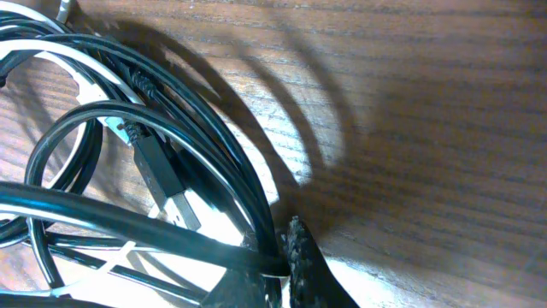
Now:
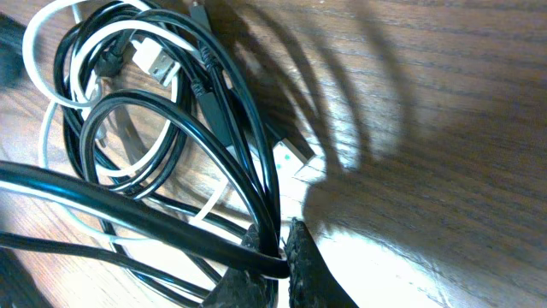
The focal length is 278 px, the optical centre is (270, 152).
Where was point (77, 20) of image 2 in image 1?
out of view
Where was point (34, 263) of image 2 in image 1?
out of view
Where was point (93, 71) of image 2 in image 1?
out of view
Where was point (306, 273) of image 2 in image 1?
on the gripper
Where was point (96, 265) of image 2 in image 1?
out of view
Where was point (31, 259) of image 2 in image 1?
out of view
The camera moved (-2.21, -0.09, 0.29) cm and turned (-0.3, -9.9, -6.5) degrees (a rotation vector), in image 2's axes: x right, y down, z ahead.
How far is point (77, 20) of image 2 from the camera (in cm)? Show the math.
Same point in image 1: out of view, so can't triangulate
Estimated depth ≈ 16.8 cm
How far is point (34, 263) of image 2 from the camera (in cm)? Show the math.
Same point in image 1: out of view, so can't triangulate
Estimated depth ≈ 28.7 cm
